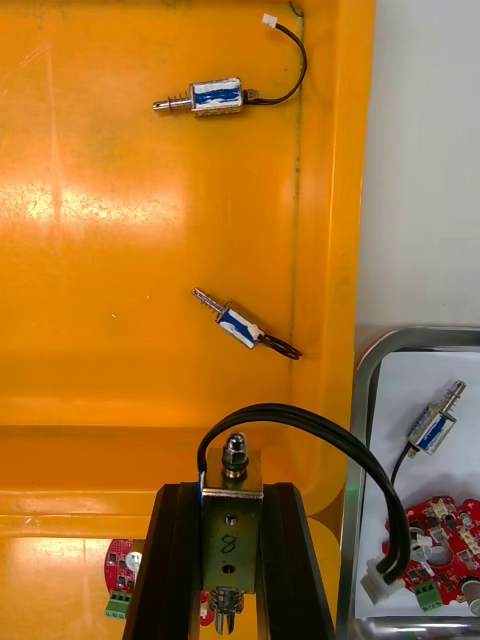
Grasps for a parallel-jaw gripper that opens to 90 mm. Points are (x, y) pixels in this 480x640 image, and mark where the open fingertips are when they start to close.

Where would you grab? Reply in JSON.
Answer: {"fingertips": [[196, 69], [200, 136]]}

